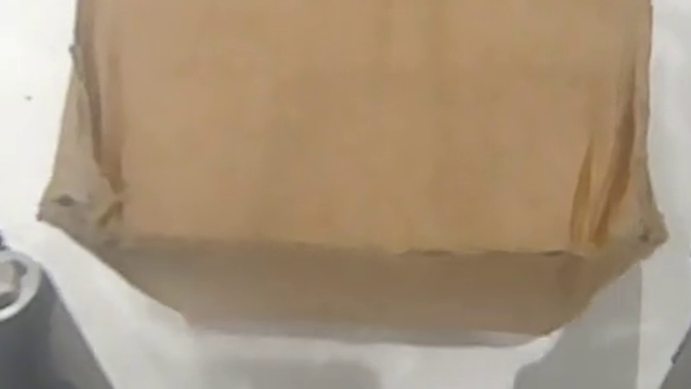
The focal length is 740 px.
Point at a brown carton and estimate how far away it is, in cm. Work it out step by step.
Position in the image: (357, 90)
Edges: (74, 33), (648, 44)
Apparent size = √((648 − 74)² + (44 − 33)²) = 574 px
Real size ≈ 7.7 cm
Depth = focal length × real size / apparent size = 740 × 7.7 / 574 = 9.9 cm
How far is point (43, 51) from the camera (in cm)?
19.1
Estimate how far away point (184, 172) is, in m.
0.09
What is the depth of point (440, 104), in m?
0.10
